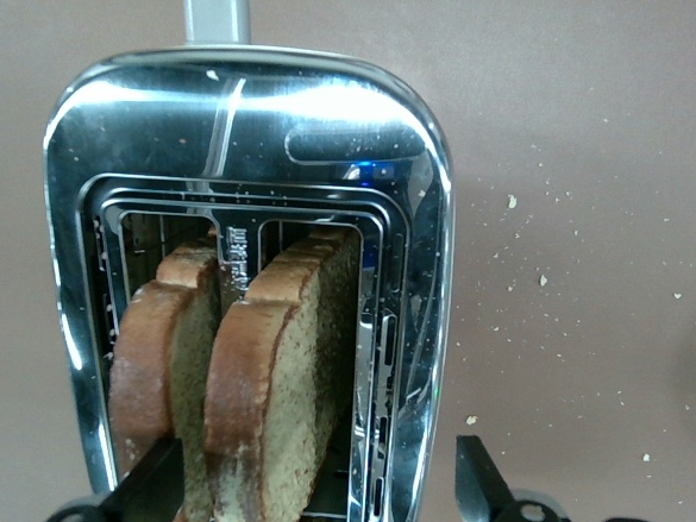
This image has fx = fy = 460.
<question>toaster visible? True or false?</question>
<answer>true</answer>
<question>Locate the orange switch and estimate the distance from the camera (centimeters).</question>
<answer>not in the image</answer>
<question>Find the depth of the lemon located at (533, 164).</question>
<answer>no lemon visible</answer>
